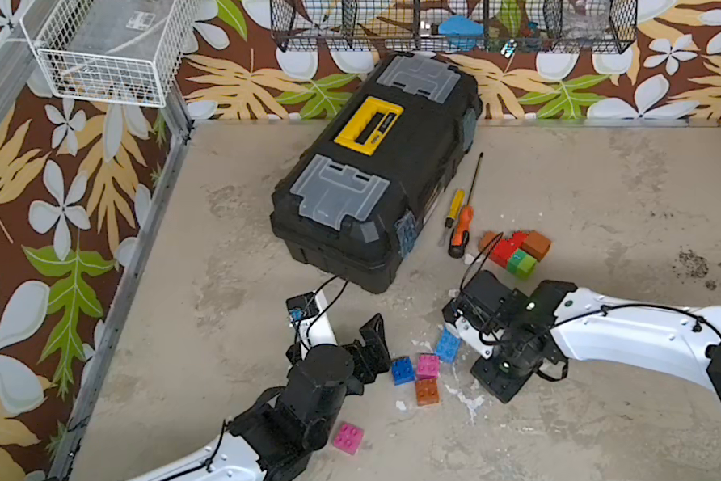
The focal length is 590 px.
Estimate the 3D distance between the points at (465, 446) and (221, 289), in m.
0.471
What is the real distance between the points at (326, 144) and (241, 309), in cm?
30.6
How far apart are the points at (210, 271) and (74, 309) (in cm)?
20.3
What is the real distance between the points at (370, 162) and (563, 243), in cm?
37.8
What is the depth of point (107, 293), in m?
1.016
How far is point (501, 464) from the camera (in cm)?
82.1
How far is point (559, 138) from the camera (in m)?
1.213
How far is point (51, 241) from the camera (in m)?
0.856
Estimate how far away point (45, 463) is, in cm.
85.2
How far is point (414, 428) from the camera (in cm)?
85.5
